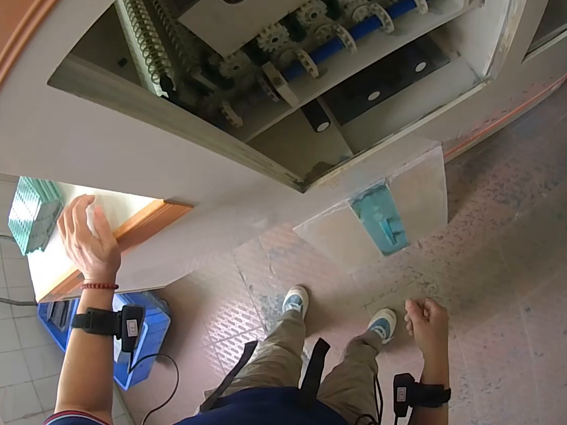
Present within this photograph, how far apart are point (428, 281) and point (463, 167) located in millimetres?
481

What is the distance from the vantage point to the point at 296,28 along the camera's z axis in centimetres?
42.5

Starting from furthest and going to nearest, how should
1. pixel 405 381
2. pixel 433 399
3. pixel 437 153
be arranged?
1. pixel 437 153
2. pixel 405 381
3. pixel 433 399

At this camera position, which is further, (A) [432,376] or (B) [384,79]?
(B) [384,79]

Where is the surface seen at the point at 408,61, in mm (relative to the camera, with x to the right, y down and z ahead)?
(278, -316, 584)

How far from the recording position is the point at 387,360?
1209 mm

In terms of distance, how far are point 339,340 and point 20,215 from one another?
1239 millimetres

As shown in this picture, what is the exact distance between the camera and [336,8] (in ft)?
1.353

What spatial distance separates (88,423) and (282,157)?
572mm

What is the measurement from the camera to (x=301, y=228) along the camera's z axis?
859 mm

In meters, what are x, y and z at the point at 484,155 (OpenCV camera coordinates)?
(0.858, -0.238, 1.127)

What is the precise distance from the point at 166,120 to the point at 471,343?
1359 mm

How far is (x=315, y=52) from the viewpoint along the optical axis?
1.386 feet

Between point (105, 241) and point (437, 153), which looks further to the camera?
point (437, 153)

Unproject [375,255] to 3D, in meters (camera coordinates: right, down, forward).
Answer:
(0.374, 0.167, 1.233)

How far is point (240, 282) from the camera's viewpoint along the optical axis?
1.465 meters

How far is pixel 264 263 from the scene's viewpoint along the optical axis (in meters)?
1.415

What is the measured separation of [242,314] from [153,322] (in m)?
0.421

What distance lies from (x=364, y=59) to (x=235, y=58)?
197 millimetres

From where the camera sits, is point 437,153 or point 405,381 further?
point 437,153

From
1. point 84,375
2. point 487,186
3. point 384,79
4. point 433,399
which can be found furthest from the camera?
point 487,186

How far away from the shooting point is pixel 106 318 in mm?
364

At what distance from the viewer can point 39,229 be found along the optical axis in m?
0.427
